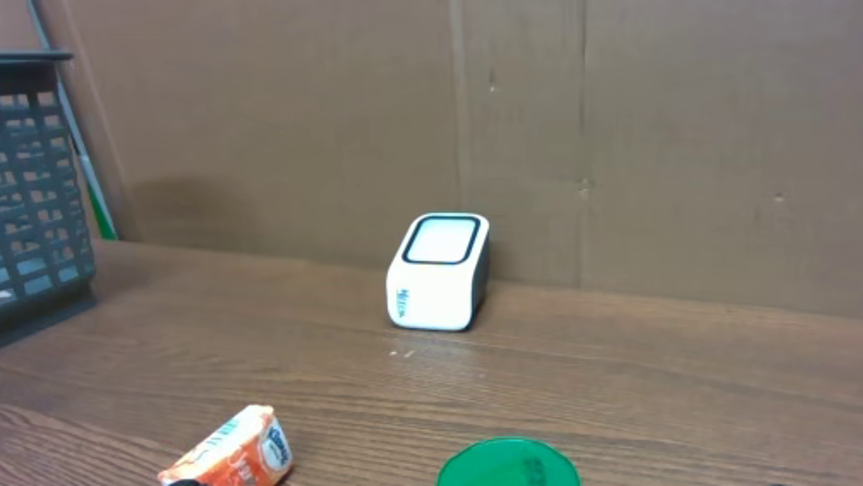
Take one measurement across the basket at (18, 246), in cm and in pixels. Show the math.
Physical span: about 26.5 cm
Edges: (18, 54), (18, 316)
Span in the image = 316 - 54 = 262 px
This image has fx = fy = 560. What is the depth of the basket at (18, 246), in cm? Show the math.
Depth = focal length * physical span / span in the image = 560 * 26.5 / 262 = 56.6 cm
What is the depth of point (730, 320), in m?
0.560
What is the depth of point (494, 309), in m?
0.610
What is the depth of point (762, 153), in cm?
52.6
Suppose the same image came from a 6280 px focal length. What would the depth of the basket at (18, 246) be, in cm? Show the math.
Depth = focal length * physical span / span in the image = 6280 * 26.5 / 262 = 635.2 cm
